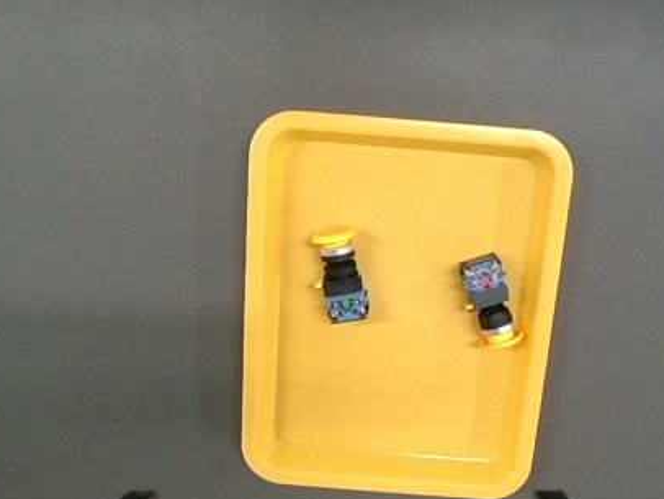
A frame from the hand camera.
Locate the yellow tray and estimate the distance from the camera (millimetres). 404,404, 581 millimetres
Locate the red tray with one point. I'd need a view that shows the red tray, and this one doesn't.
